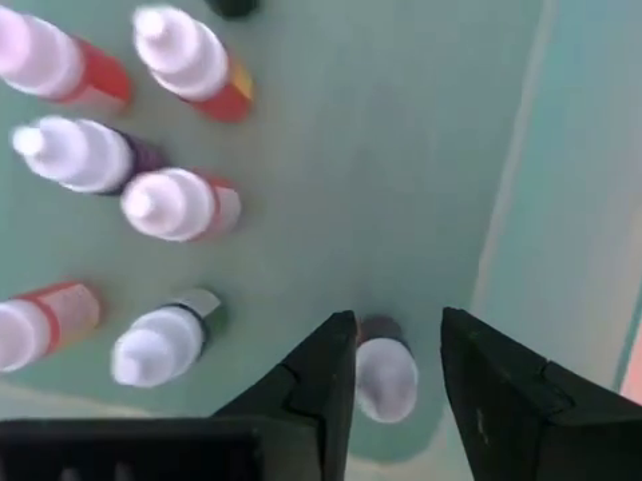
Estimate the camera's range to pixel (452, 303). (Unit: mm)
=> 145 mm.
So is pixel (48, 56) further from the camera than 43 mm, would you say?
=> Yes.
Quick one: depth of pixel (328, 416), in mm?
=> 65 mm.
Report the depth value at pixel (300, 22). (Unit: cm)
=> 14.1 cm.
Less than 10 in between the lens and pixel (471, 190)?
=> Yes.
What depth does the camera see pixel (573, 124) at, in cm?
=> 13.5 cm.
